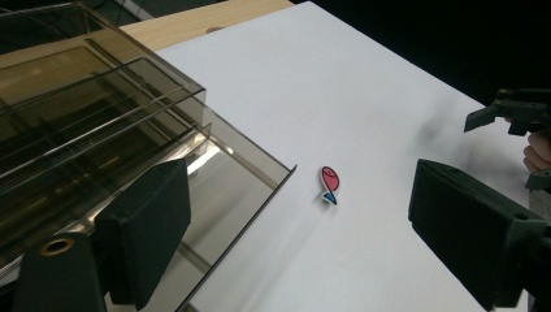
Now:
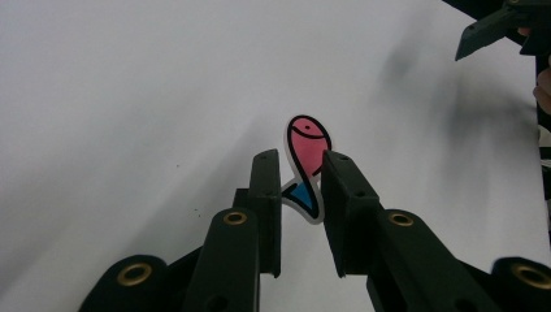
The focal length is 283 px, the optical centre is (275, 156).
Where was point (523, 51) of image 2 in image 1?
[510, 131]
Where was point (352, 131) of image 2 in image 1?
[395, 167]
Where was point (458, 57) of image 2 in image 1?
[465, 131]
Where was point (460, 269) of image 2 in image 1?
on the gripper
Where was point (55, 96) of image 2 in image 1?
[243, 126]
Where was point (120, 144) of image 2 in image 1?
[274, 153]
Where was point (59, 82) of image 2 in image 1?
[244, 119]
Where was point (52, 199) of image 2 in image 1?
[247, 173]
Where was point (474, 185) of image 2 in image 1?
hidden
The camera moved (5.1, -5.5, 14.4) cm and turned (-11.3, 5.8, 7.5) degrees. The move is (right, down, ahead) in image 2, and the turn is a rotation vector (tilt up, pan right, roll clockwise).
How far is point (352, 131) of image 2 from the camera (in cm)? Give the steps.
In image 1: (395, 167)
Lens distortion: small
Without the rotation = (395, 167) rotated by (11.3, -5.8, -7.5) degrees = (361, 98)
Disparity in y = 98 - 131 = -33 px
Pixels from centre = 98 - 156 = -58 px
Depth = (focal length × move down - pixels from centre × move ahead) / disparity = (283 × (-5.5) - (-58) × 14.4) / (-33) = (-1556.5 - (-835.2)) / (-33) = -721.3 / (-33) = 21.9 cm
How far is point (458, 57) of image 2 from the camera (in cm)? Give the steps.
In image 1: (465, 131)
Lens distortion: small
Without the rotation = (465, 131) rotated by (11.3, -5.8, -7.5) degrees = (425, 54)
Disparity in x = 425 - 458 = -33 px
Pixels from centre = 425 - 275 = 150 px
Depth = (focal length × move right - pixels from centre × move ahead) / disparity = (283 × 5.1 - 150 × 14.4) / (-33) = (1443.3 - 2160) / (-33) = -716.7 / (-33) = 21.7 cm
